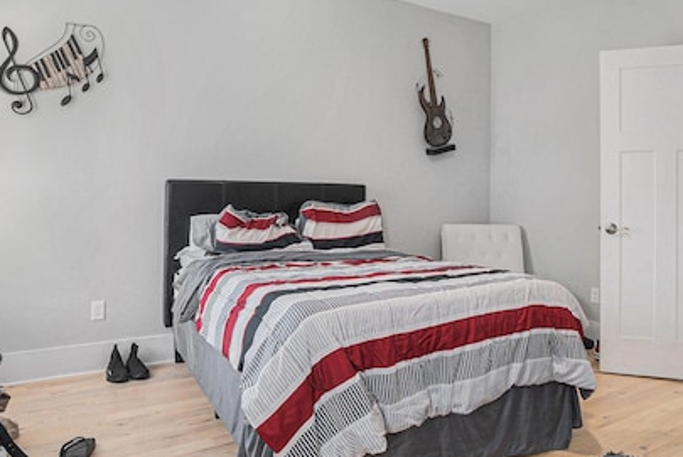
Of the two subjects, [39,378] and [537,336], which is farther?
[39,378]

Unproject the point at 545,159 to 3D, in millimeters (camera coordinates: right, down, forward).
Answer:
(1736, -586, 4232)

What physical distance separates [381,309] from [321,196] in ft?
6.95

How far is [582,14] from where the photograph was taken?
12.7 ft

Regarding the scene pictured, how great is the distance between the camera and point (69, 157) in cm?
332

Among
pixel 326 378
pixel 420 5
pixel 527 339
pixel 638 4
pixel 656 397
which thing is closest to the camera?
pixel 326 378

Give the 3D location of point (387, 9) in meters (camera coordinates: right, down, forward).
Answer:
(0.39, -1.81, 4.21)

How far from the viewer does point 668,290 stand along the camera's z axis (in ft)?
10.2

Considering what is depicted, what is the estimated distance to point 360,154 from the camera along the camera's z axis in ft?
13.7

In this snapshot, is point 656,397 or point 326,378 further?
point 656,397

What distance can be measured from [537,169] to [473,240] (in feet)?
2.69

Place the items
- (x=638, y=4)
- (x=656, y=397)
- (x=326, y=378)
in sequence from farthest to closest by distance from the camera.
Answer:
(x=638, y=4) → (x=656, y=397) → (x=326, y=378)

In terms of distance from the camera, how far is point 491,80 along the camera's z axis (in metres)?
4.71

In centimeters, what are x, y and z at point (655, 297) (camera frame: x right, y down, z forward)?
(202, 44, 316)

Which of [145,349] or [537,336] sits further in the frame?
[145,349]

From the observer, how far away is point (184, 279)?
3.07 m

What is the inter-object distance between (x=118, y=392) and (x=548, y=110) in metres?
3.69

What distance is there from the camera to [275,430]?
1.67 meters

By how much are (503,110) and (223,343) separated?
349cm

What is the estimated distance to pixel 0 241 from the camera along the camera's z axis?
10.5ft

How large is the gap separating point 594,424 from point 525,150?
257 centimetres

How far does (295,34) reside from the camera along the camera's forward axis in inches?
153

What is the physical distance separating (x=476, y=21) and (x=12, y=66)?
358 cm
